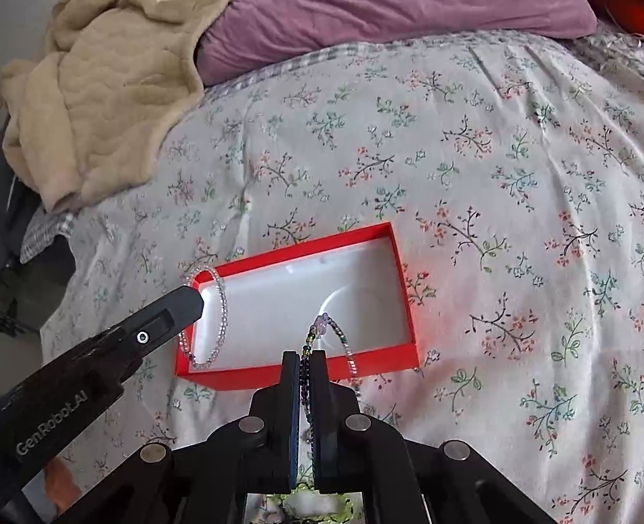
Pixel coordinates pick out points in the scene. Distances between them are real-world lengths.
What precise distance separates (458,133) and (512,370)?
0.784ft

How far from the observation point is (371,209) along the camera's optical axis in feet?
0.975

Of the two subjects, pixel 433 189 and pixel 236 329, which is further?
pixel 433 189

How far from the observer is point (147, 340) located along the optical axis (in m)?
0.121

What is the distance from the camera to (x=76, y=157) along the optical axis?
577 millimetres

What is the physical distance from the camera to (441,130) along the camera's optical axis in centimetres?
30.5

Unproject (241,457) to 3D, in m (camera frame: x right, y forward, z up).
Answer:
(-0.018, 0.060, -0.044)

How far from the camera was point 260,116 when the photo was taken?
390mm

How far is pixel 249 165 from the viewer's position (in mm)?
380

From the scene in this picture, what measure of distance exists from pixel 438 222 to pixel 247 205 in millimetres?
213

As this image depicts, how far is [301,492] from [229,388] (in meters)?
0.108

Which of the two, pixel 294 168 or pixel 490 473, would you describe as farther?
pixel 294 168

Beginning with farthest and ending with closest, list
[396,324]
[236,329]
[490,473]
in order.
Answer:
[236,329], [396,324], [490,473]

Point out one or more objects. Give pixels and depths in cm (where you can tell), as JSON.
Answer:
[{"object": "red box", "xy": [263, 378]}, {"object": "dark bracelet", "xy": [338, 340]}, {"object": "bed", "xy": [522, 190], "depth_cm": 24.6}]

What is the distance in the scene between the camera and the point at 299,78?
41.4 centimetres

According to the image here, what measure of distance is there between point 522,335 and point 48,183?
88.1cm

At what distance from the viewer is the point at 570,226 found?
21.2cm

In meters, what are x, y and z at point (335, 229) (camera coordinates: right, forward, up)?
(0.013, 0.301, 0.030)
